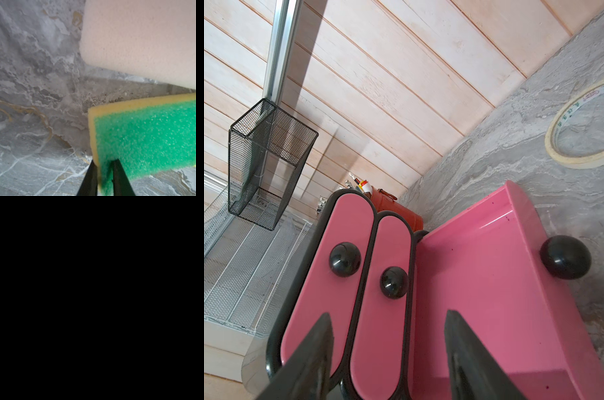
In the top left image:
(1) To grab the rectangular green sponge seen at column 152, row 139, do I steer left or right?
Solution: right
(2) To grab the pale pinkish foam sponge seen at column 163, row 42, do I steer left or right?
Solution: right
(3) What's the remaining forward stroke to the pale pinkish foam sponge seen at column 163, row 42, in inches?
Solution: 0.8 inches
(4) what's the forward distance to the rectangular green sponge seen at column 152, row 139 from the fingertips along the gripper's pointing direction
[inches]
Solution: 0.4 inches
